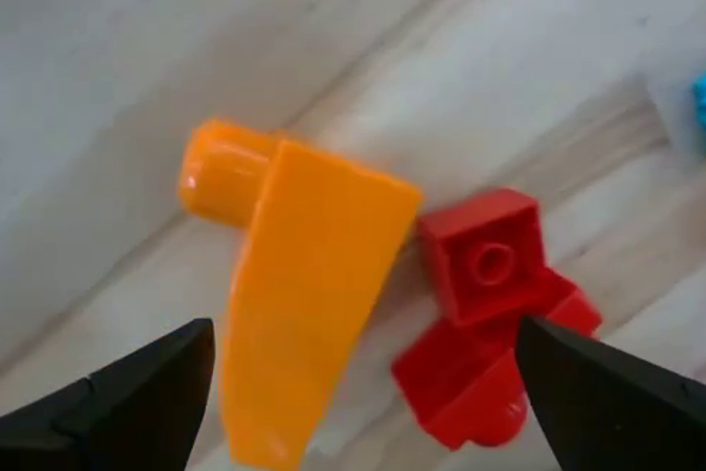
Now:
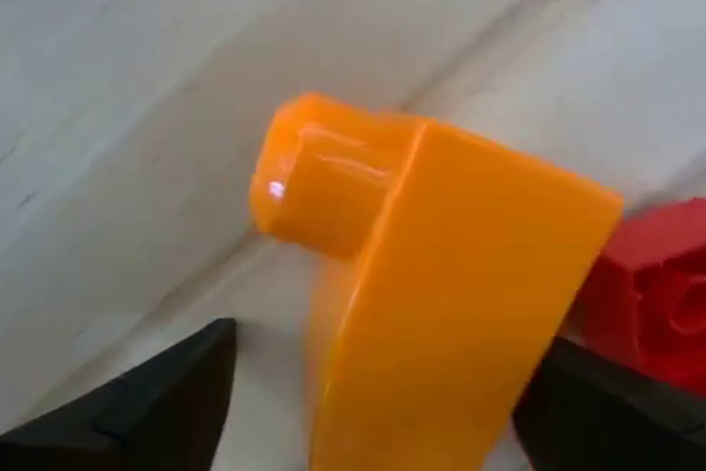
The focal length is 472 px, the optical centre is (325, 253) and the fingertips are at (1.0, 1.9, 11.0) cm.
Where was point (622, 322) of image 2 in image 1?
[439, 276]
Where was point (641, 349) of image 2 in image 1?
[455, 297]
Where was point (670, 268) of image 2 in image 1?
[471, 238]
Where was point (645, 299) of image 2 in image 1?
[456, 260]
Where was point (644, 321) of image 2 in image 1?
[454, 276]
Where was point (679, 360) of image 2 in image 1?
[484, 303]
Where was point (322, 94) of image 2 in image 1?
[225, 119]
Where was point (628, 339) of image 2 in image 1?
[446, 290]
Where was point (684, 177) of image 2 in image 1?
[507, 169]
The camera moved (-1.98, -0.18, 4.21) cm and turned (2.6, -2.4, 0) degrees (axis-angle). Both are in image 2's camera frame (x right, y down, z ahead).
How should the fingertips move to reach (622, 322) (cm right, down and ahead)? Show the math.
Match in image 1: (439, 276)
Lens distortion: small
With the camera's turn undone = (439, 276) rotated by (-2.6, 2.4, 0) degrees = (461, 298)
Shift in x = 461 - 622 = -161 px
Pixels from centre = 461 - 325 = 136 px
Depth = (focal length * move right - pixels from centre * move ahead) / shift = (472 * (-1.98) - 136 * 4.21) / (-161) = (-934.56 - 572.56) / (-161) = -1507.12 / (-161) = 9.4 cm
Right of the camera = (x - centre x) * depth / focal length = (622 - 325) * 9.4 / 472 = 5.9 cm
Down from the camera = (y - centre y) * depth / focal length = (322 - 253) * 9.4 / 472 = 1.4 cm
Offset = (right, down, depth) - fingertips = (5.9, 1.4, 9.4) - (1.0, 1.9, 11.0) = (4.9, -0.5, -1.6) cm
Between the fingers? maybe
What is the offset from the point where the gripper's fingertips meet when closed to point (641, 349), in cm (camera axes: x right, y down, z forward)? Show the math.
Match in image 1: (455, 297)
Lens distortion: small
With the camera's turn undone = (455, 297) rotated by (-2.6, 2.4, 0) degrees = (477, 319)
Shift in x = 477 - 641 = -164 px
Pixels from centre = 477 - 325 = 152 px
Depth = (focal length * move right - pixels from centre * move ahead) / shift = (472 * (-1.98) - 152 * 4.21) / (-164) = (-934.56 - 639.92) / (-164) = -1574.48 / (-164) = 9.6 cm
Right of the camera = (x - centre x) * depth / focal length = (641 - 325) * 9.6 / 472 = 6.4 cm
Down from the camera = (y - centre y) * depth / focal length = (349 - 253) * 9.6 / 472 = 2.0 cm
Offset = (right, down, depth) - fingertips = (6.4, 2.0, 9.6) - (1.0, 1.9, 11.0) = (5.4, 0.1, -1.4) cm
Between the fingers? no
